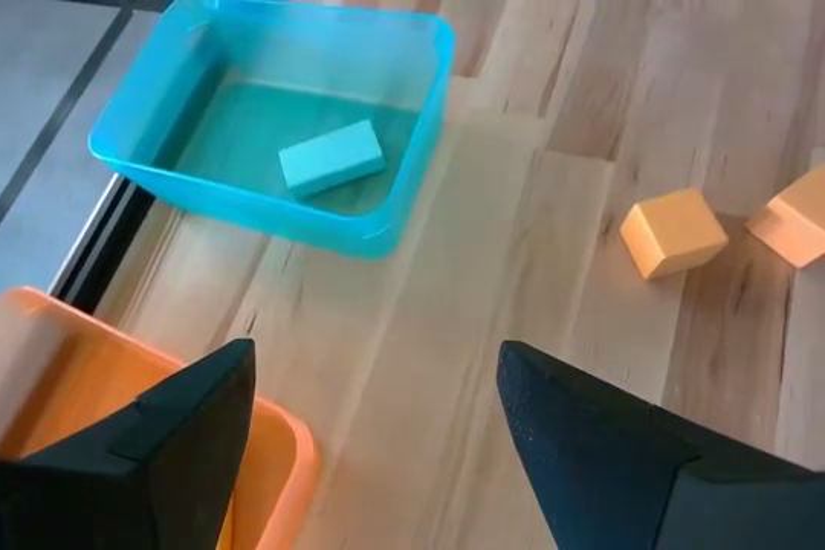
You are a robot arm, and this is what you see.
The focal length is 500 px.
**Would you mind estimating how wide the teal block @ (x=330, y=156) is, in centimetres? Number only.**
3.3

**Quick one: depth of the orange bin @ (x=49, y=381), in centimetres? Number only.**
30.1

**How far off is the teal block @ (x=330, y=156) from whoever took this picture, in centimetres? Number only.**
30.2

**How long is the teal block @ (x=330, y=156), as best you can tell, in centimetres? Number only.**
6.1

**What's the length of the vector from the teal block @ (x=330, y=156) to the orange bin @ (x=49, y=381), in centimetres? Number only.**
22.0

